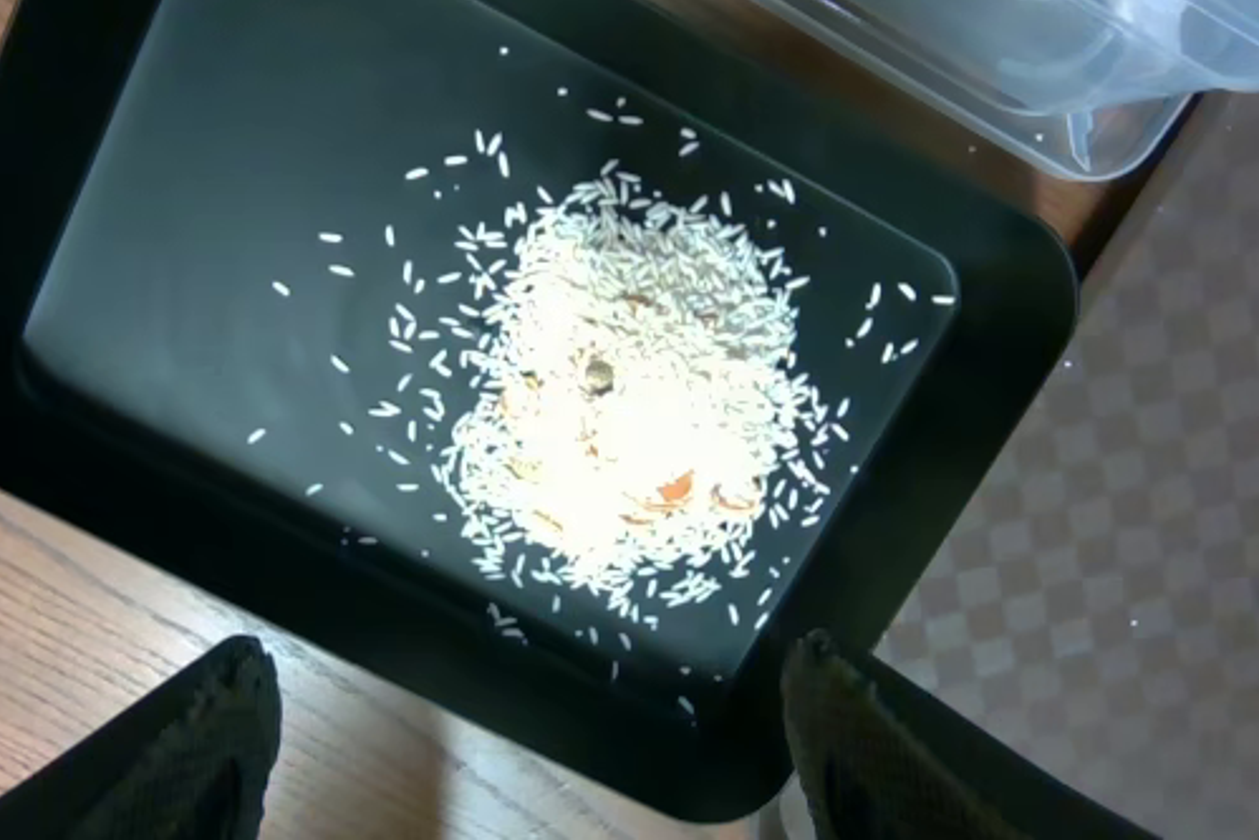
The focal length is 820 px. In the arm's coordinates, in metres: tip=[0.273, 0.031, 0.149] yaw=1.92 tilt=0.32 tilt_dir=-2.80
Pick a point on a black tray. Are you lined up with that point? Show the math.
Black tray: pixel (205, 124)
Where the gripper would land: (519, 428)
Error right in the image: about -0.092 m
Error up in the image: about 0.089 m
Image right, in the arm's axes = (cos(yaw), sin(yaw)) = (cos(1.92), sin(1.92)) = (-0.342, 0.940)
Image up, in the arm's axes = (-sin(yaw), cos(yaw)) = (-0.940, -0.342)
Move = error right * image right + error up * image up = -0.092 * (-0.342, 0.940) + 0.089 * (-0.940, -0.342) = (-0.052, -0.117) m
New position = tip + move = (0.273, 0.031) + (-0.052, -0.117) = (0.221, -0.086) m
Distance to move = sqrt((-0.052)^2 + (-0.117)^2) = 0.128 m
Lined up (within 0.02 m)? 0.128 >= 0.02, so no
